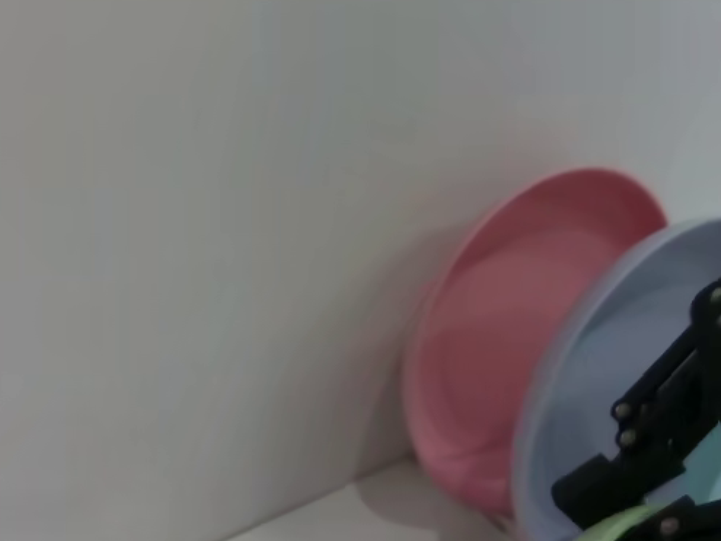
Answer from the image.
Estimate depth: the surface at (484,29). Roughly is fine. approx. 17 inches
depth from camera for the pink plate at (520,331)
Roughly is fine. approx. 20 inches
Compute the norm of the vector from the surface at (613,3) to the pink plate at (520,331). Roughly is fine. approx. 7 inches
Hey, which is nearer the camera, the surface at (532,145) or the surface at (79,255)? the surface at (79,255)
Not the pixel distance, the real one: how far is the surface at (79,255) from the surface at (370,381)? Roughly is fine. approx. 8 inches
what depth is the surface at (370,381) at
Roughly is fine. approx. 20 inches
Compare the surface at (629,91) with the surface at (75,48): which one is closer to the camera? the surface at (75,48)
